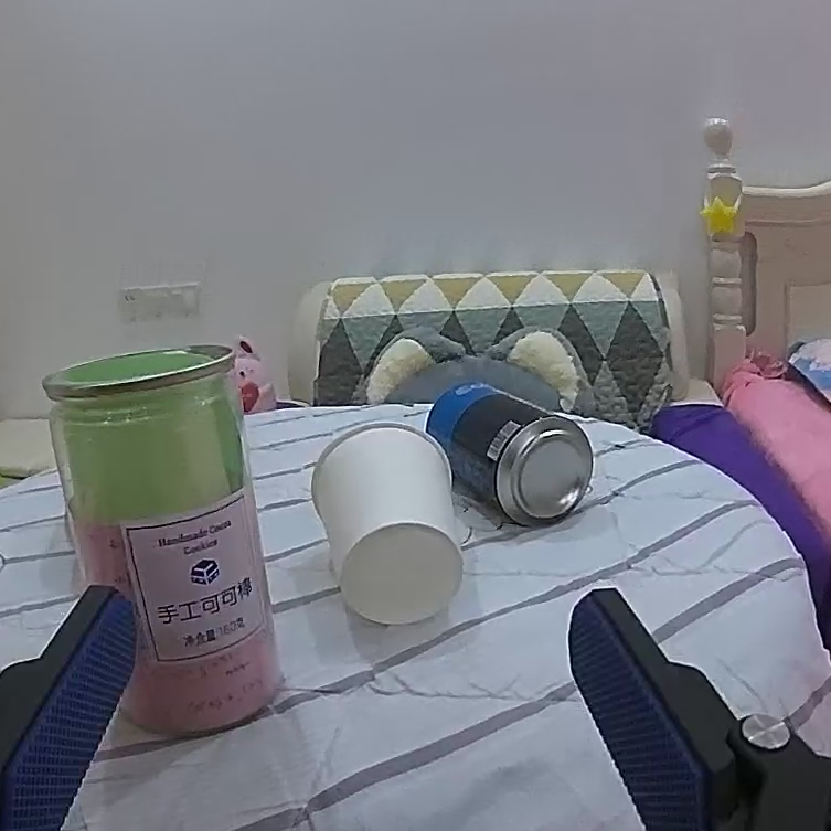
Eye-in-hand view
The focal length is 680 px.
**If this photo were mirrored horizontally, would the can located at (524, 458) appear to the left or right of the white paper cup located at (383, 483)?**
Left.

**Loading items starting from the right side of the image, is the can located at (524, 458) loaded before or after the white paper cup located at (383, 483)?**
Before.

